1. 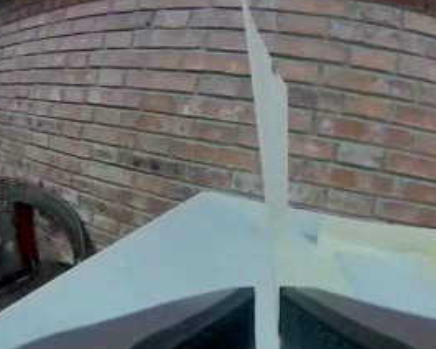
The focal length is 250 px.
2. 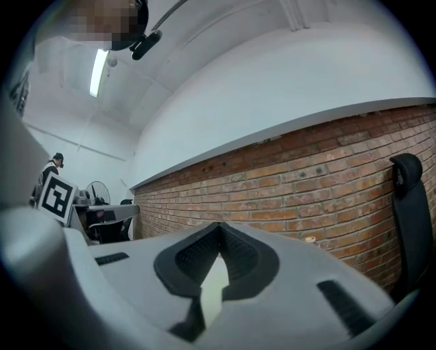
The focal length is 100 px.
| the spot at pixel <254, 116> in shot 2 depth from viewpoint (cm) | 49.0 |
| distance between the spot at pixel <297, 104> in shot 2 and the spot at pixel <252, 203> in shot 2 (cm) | 55.3 |
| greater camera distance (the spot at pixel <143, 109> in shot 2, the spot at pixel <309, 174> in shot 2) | spot at pixel <143, 109> in shot 2 |
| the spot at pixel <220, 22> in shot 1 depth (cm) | 56.6 |
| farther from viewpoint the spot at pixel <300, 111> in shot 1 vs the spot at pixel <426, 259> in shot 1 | spot at pixel <300, 111> in shot 1 |
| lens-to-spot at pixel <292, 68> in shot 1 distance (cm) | 52.7 |
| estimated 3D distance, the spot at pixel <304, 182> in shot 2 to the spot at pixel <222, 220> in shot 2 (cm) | 49.3 |
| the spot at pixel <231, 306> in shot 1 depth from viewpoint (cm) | 8.6 |
